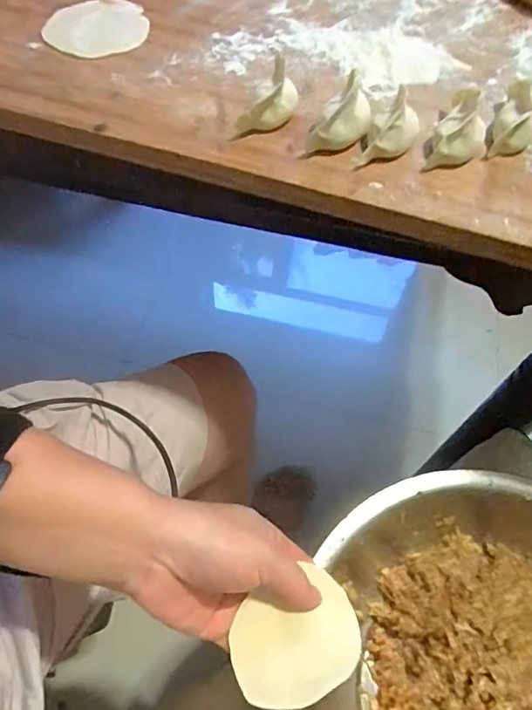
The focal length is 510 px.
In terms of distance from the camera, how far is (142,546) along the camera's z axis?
0.910 feet

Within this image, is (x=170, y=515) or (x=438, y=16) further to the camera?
(x=438, y=16)

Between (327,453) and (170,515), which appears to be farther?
(327,453)

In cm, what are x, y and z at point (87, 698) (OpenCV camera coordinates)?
(-27.4, 52.8, 77.8)

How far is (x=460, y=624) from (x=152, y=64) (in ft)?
1.647

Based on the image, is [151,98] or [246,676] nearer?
[246,676]

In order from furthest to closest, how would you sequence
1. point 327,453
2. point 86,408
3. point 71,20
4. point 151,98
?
1. point 327,453
2. point 86,408
3. point 71,20
4. point 151,98

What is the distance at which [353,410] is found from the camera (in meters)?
1.135

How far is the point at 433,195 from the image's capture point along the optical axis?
30.3 cm

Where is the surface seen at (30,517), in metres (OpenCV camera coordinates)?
(-0.125, 0.087, 0.270)

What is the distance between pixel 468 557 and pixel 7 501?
40.6cm

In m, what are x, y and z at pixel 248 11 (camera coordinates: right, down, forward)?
(-0.014, -0.276, 0.408)

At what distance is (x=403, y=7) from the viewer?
41.2cm

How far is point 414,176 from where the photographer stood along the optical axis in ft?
1.022

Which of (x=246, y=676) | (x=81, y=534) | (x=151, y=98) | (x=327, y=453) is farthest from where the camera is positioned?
(x=327, y=453)

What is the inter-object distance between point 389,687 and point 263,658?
197 millimetres

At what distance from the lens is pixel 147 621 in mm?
856

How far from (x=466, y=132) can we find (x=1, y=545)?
35.3 centimetres

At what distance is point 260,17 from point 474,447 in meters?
0.490

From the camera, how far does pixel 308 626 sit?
31.7 centimetres

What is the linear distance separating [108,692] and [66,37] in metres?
0.868

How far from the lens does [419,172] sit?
0.315 meters

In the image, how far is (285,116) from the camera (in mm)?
324
